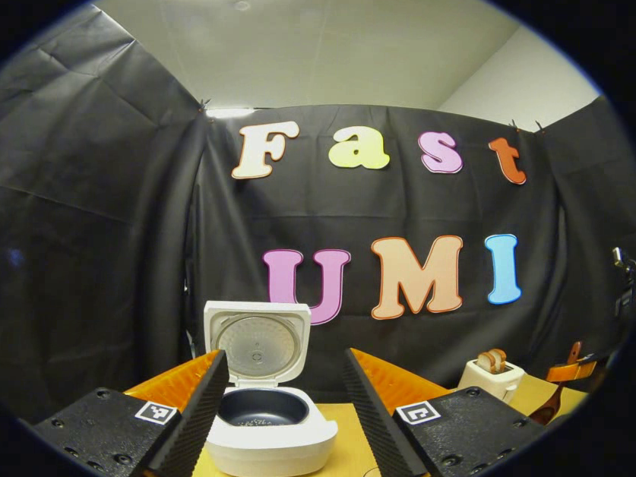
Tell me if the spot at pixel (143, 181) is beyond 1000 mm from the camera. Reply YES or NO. NO.
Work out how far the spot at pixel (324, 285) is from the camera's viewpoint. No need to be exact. 773 mm.
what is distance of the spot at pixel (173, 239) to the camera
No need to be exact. 697 mm.
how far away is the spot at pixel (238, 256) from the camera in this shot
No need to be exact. 823 mm.
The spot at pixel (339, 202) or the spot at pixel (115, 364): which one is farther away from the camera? The spot at pixel (339, 202).
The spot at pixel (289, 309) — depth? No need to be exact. 482 mm.
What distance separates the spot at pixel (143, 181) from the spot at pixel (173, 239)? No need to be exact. 245 mm.
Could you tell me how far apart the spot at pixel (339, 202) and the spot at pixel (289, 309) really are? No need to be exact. 468 mm.
